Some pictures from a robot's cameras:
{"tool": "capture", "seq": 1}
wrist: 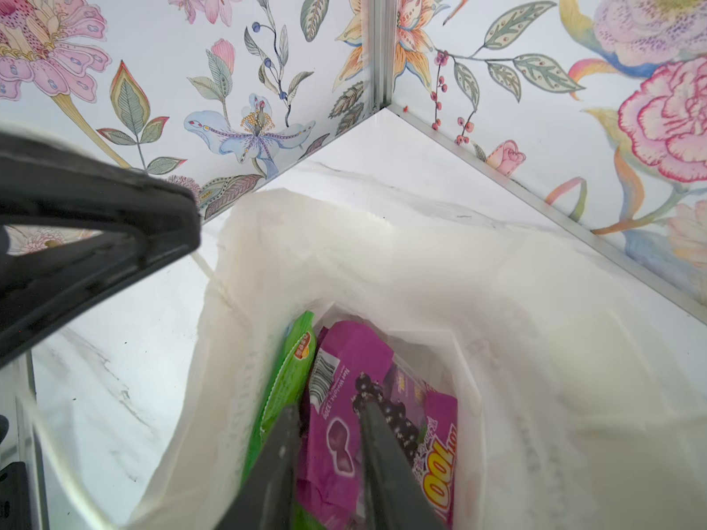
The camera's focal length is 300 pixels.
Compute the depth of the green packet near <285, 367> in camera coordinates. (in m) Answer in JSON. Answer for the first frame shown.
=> {"result_m": 0.220}
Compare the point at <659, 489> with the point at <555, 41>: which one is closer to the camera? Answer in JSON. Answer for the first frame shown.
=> {"result": "point at <659, 489>"}
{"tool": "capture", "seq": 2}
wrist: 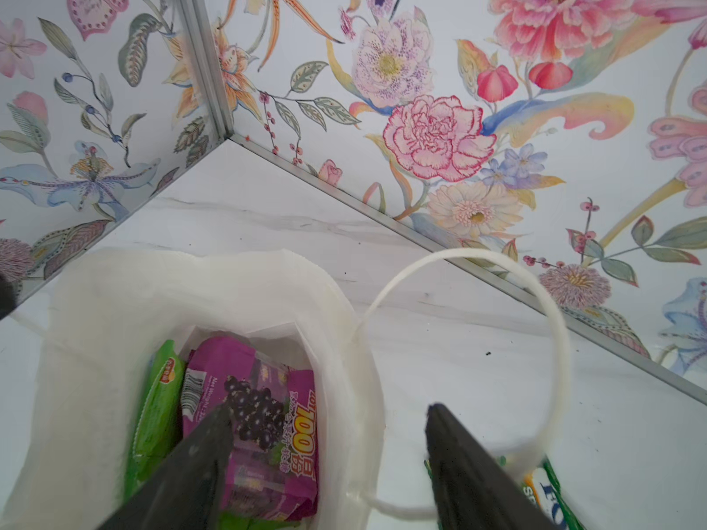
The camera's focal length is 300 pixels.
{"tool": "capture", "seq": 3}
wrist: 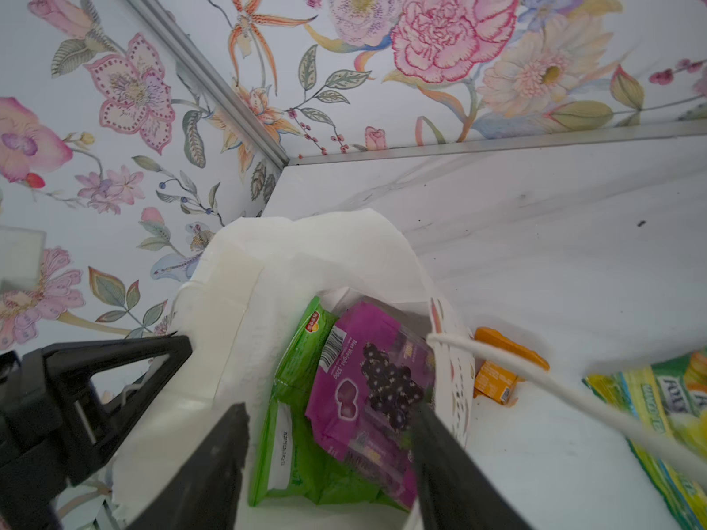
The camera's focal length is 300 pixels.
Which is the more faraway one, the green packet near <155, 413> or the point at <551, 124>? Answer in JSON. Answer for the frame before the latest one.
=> {"result": "point at <551, 124>"}
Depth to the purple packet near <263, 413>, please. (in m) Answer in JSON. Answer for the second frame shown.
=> {"result_m": 0.292}
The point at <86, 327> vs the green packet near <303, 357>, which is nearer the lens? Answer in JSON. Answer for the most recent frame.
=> {"result": "green packet near <303, 357>"}
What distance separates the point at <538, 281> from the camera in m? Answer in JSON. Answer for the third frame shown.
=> {"result_m": 0.362}
